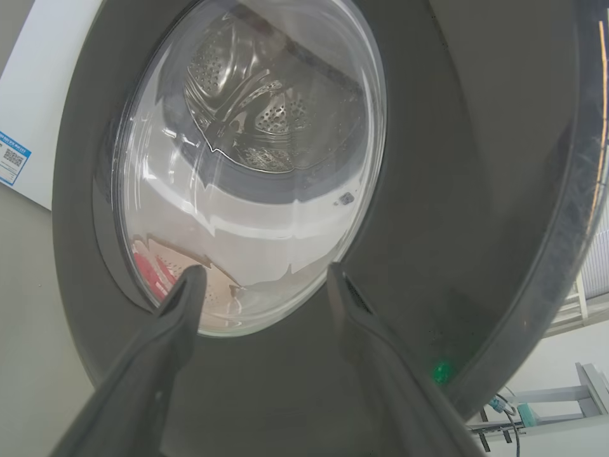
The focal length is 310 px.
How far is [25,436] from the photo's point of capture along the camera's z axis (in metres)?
0.415

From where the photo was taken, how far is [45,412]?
450mm

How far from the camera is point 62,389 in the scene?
0.485 meters

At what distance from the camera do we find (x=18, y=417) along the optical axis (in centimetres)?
41.9

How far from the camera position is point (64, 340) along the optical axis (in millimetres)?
519
